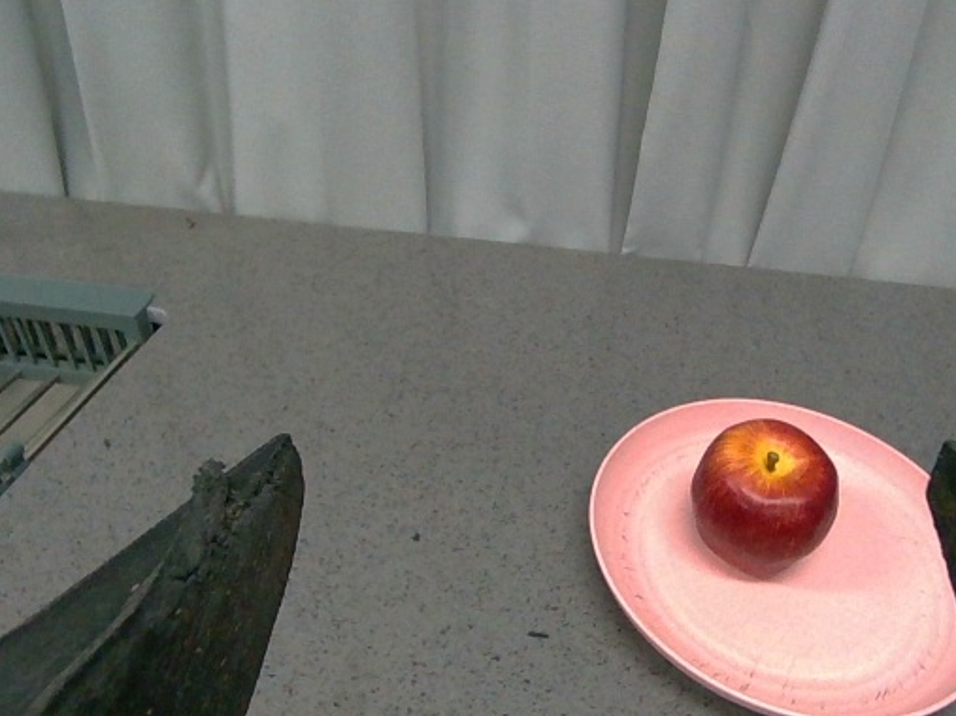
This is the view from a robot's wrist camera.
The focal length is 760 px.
The approach depth from the fingertips to the apple is about nine inches.
The approach depth from the fingertips to the salmon-pink plate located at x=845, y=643 is about seven inches.
In the wrist camera image, pointing straight at the apple requires the gripper to move down.
In my own camera frame, to point at the salmon-pink plate I have to go down.
